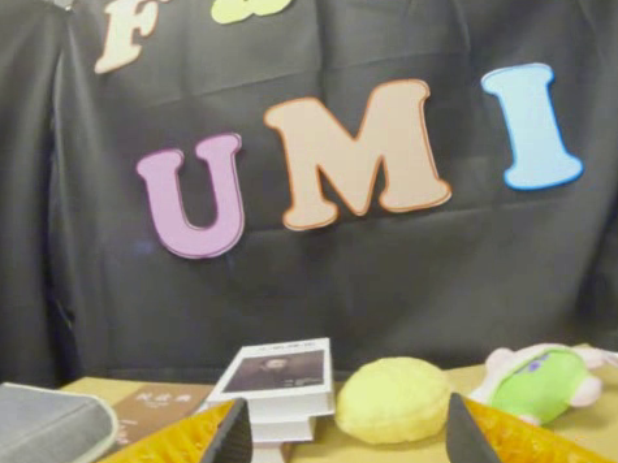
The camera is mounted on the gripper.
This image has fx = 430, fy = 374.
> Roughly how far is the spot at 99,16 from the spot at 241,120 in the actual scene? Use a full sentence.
The distance from the spot at 99,16 to the spot at 241,120 is 79.6 centimetres.
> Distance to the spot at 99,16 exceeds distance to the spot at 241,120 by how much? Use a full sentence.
Along the viewing axis, the spot at 99,16 lies beyond the spot at 241,120 by 16.0 centimetres.
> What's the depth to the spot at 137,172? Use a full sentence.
Looking through the camera, the spot at 137,172 is about 109.0 centimetres away.
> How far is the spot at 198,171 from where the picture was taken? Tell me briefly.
The spot at 198,171 sits 103.4 centimetres from the camera.
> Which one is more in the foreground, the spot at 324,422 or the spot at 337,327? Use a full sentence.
Of the spot at 324,422 and the spot at 337,327, the one in front from the camera's view is the spot at 324,422.
